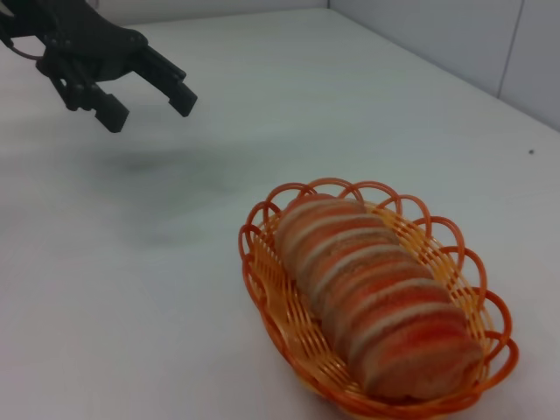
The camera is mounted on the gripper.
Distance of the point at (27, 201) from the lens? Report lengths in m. The point at (27, 201) sits about 0.415 m away.
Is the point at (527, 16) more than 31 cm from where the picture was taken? Yes.
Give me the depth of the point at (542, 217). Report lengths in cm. Approximately 40.0 cm.
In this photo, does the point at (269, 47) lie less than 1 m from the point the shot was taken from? Yes.
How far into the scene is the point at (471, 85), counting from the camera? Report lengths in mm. The point at (471, 85) sits about 626 mm away.
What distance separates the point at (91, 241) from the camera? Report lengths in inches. The depth is 14.7 in.
